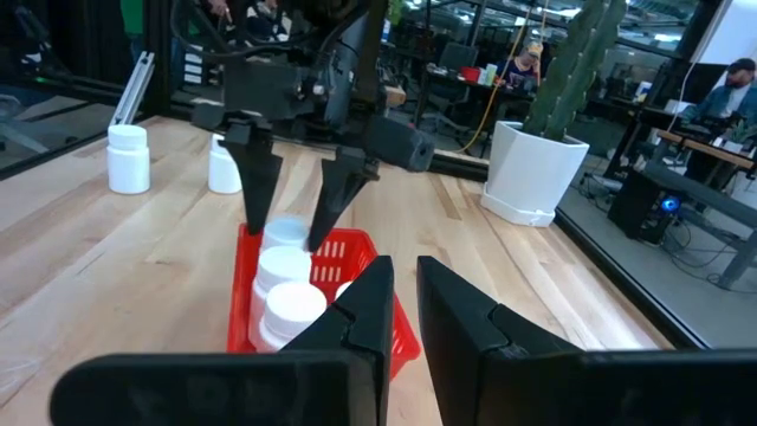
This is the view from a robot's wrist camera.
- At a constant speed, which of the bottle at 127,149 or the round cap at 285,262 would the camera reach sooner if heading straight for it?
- the round cap
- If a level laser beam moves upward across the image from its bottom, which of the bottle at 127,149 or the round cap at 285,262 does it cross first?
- the round cap
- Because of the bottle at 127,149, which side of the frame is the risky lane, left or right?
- left
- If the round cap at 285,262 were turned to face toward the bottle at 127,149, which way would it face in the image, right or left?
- left
